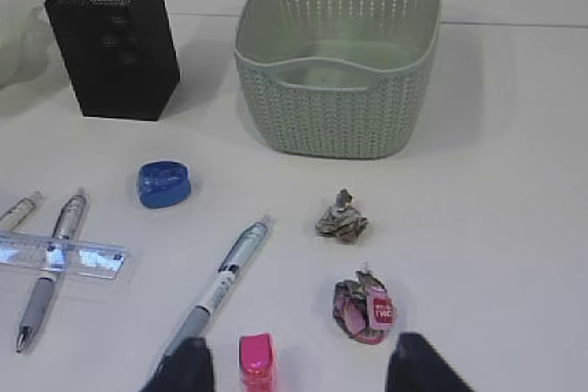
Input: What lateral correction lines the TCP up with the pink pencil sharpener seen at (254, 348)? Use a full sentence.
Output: To line the gripper up with the pink pencil sharpener seen at (254, 348), it needs to move 0.8 in left.
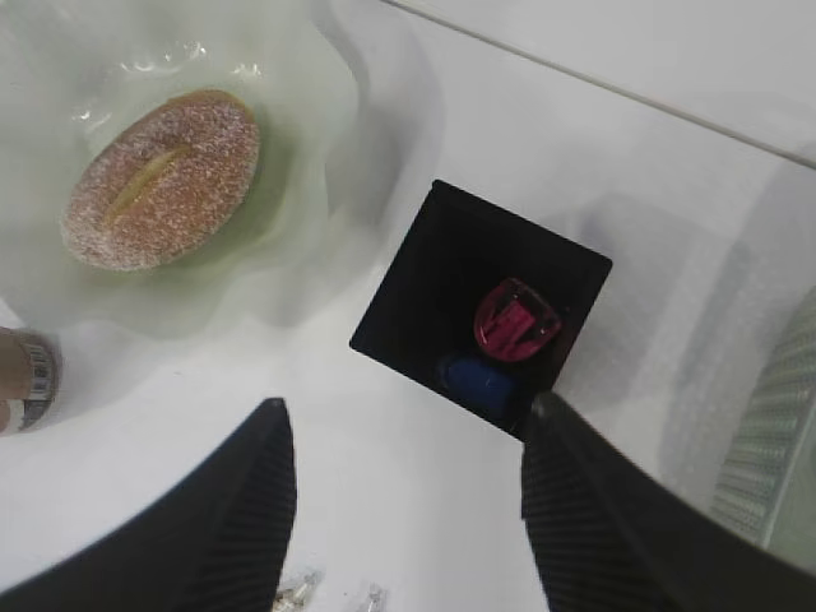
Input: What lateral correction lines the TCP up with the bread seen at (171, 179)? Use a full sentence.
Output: To line the gripper up with the bread seen at (171, 179), it needs to move 4.2 in left.
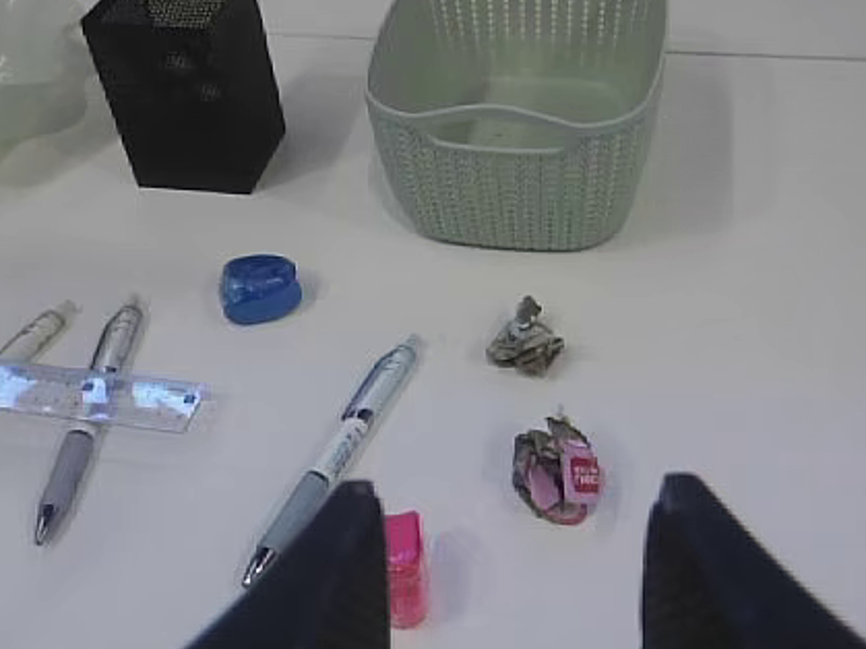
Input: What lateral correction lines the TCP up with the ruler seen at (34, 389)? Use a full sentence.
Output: To line the gripper up with the ruler seen at (34, 389), it needs to move 8.7 in left.
